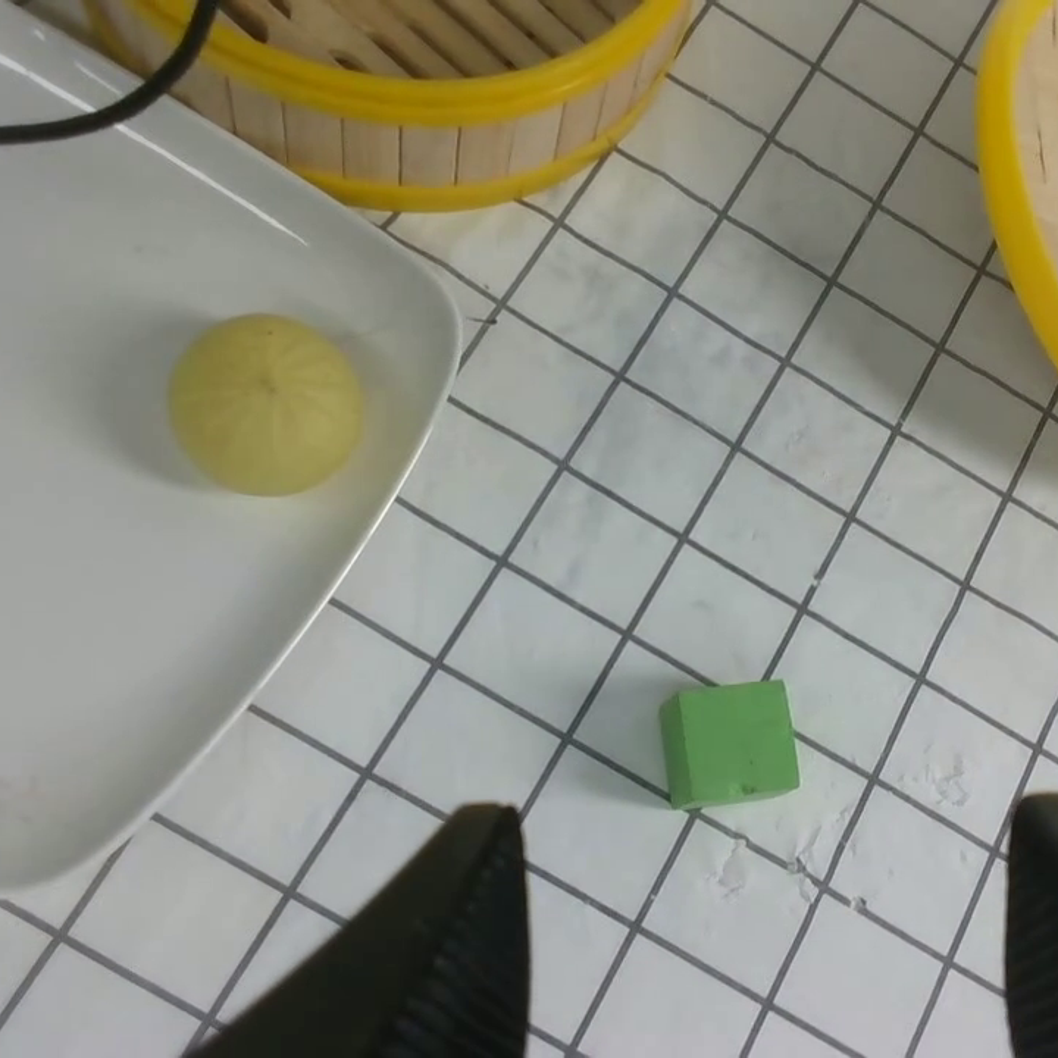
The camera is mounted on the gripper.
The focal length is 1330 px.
Does the green cube measure wider than 2 cm across?

Yes

